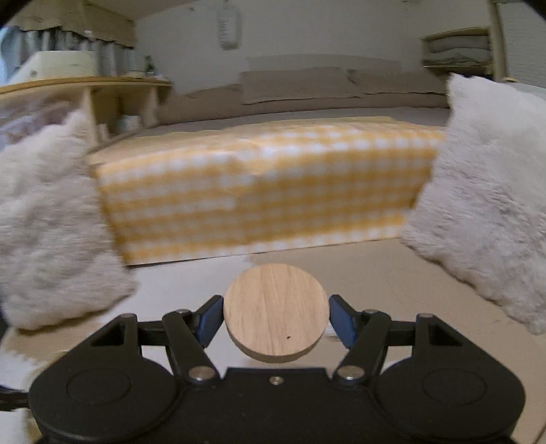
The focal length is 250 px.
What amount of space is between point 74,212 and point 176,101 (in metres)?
1.329

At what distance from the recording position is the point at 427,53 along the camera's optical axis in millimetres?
1379

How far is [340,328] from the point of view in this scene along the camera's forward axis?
11.1 centimetres

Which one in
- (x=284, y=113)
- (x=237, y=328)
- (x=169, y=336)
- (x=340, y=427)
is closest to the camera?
(x=340, y=427)

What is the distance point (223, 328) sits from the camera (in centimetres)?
34.3

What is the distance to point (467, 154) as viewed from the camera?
316mm

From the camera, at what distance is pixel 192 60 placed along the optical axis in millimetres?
1429

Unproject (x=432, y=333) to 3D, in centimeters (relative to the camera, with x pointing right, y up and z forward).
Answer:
(5.5, -3.4, 7.4)

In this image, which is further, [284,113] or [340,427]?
[284,113]

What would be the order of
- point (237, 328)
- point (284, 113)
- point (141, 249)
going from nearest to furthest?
point (237, 328) → point (141, 249) → point (284, 113)

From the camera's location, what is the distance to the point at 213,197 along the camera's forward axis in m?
0.425

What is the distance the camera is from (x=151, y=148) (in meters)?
0.461

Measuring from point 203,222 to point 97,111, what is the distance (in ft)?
3.808

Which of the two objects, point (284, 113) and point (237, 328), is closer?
point (237, 328)

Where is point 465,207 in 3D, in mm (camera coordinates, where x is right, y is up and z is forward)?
(302, 47, 328)

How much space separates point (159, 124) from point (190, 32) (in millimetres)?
783

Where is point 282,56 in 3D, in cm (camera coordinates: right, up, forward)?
(2.7, 128.2, 147.8)

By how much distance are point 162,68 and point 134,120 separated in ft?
2.190

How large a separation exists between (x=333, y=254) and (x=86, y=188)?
47.7cm

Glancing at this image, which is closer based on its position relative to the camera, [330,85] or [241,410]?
[241,410]

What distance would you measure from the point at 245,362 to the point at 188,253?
28.1 cm

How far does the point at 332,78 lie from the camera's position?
1.415 meters

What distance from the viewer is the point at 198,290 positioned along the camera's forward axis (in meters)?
0.431
